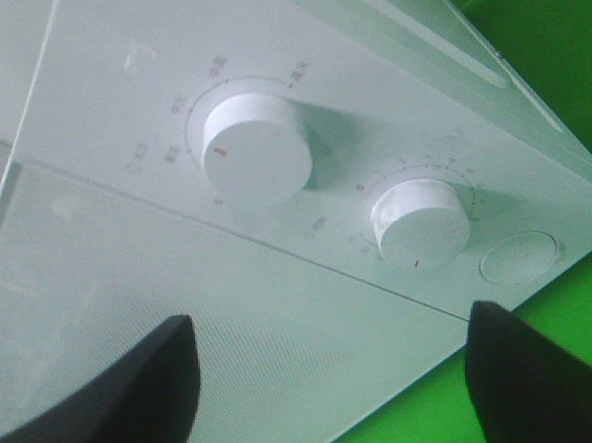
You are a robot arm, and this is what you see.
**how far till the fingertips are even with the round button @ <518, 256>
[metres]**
It's 0.098 metres.

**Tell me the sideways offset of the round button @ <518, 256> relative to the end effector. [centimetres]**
Best guess: 9.0 centimetres right.

